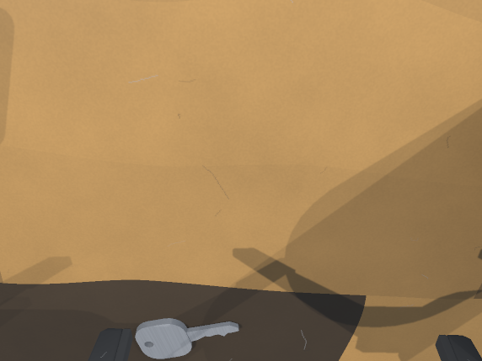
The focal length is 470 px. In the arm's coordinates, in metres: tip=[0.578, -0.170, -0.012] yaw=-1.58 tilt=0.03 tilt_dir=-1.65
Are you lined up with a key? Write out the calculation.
Key: at (175, 337)
Going straight down, the gripper lands at: (269, 203)
Gap right in the picture: about -0.037 m
Gap up in the picture: about -0.068 m
Picture right, in the arm's axes = (cos(yaw), sin(yaw)) = (cos(-1.58), sin(-1.58)) = (-0.009, -1.000)
Picture up, in the arm's axes = (-sin(yaw), cos(yaw)) = (1.000, -0.009)
Move = gap right * picture right + gap up * picture up = -0.037 * (-0.009, -1.000) + (-0.068) * (1.000, -0.009) = (-0.068, 0.038) m
New position = tip + move = (0.578, -0.170) + (-0.068, 0.038) = (0.510, -0.132) m
Distance to move = sqrt((-0.068)^2 + 0.038^2) = 0.078 m
Lined up (within 0.02 m)? 0.078 >= 0.02, so no
